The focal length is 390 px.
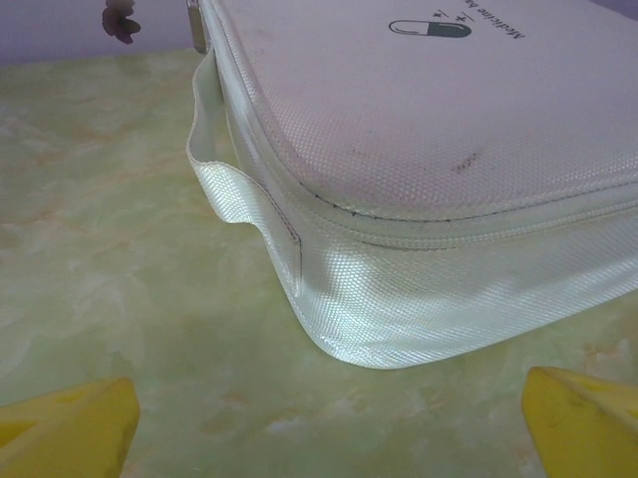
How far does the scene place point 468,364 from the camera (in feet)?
0.554

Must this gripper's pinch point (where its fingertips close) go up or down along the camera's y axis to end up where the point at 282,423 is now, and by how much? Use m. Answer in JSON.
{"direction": "down", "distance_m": 0.035}

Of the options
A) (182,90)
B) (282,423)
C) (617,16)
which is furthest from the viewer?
(182,90)

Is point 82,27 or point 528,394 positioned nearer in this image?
point 528,394

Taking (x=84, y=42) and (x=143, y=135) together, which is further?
(x=84, y=42)

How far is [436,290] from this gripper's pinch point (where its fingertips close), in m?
0.050

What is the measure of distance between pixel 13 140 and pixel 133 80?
0.350ft

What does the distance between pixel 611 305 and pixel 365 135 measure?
164mm

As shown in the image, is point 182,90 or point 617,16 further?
point 182,90

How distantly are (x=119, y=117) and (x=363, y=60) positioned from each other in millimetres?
214

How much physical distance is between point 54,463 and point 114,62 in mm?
375

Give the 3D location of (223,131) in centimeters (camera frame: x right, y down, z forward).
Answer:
(-7.0, -7.7, 27.8)

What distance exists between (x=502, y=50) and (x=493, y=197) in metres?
0.108

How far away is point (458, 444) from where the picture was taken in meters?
0.147

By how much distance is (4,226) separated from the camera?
21.2cm

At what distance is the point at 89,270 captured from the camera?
0.195m

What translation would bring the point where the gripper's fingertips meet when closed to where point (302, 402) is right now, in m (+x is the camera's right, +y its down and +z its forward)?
(-0.009, 0.029, 0.062)

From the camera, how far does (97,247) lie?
20.5 cm

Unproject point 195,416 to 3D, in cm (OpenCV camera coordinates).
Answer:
(-4.9, 6.9, 15.0)

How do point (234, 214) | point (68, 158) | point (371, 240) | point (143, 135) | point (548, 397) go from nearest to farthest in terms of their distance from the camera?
point (548, 397), point (371, 240), point (234, 214), point (68, 158), point (143, 135)

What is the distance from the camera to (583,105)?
0.463ft

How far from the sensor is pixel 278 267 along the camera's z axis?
175 millimetres

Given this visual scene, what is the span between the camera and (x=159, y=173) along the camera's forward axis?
248mm

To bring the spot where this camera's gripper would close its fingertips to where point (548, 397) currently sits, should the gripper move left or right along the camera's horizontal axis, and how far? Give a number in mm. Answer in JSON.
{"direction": "right", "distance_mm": 48}

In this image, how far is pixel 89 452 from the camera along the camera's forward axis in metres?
0.077

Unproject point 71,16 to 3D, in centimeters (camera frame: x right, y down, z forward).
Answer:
(-22.7, -20.3, 34.8)

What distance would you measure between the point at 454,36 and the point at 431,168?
0.370 feet
